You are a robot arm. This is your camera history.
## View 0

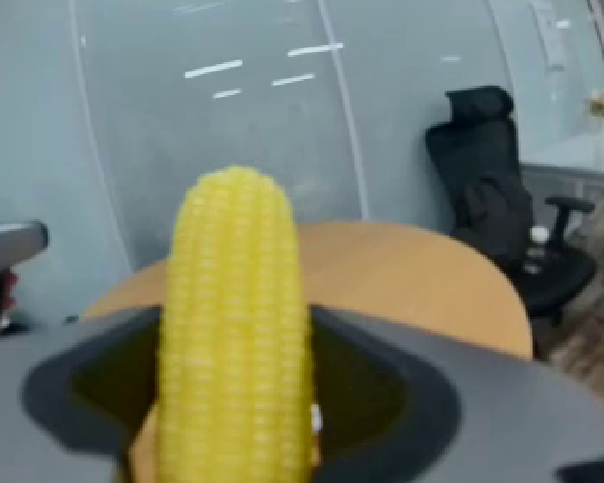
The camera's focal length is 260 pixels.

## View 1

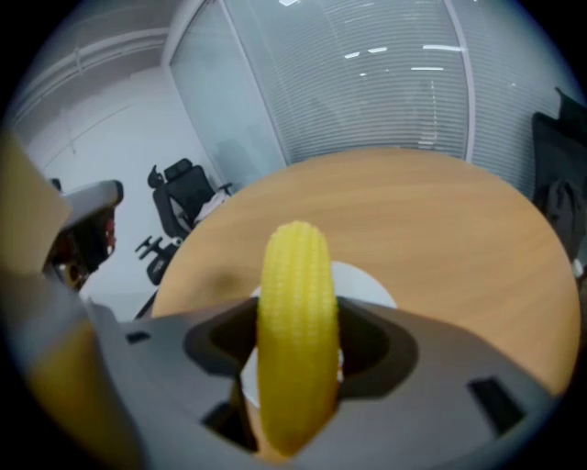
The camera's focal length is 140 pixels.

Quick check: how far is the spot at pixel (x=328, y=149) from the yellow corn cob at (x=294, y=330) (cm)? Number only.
88.0
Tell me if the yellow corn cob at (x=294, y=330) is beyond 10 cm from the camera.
No.
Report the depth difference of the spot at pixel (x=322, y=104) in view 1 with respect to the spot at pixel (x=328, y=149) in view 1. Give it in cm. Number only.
-17.1
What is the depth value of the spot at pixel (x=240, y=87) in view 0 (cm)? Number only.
88.7
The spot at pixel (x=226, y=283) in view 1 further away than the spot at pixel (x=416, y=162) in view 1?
No.
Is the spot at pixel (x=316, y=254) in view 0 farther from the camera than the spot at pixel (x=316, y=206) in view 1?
Yes.
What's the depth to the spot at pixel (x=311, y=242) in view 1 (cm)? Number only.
9.7
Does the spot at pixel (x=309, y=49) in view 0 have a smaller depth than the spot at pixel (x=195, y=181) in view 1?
Yes.
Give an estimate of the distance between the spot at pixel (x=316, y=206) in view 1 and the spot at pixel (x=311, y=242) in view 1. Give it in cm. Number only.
20.4
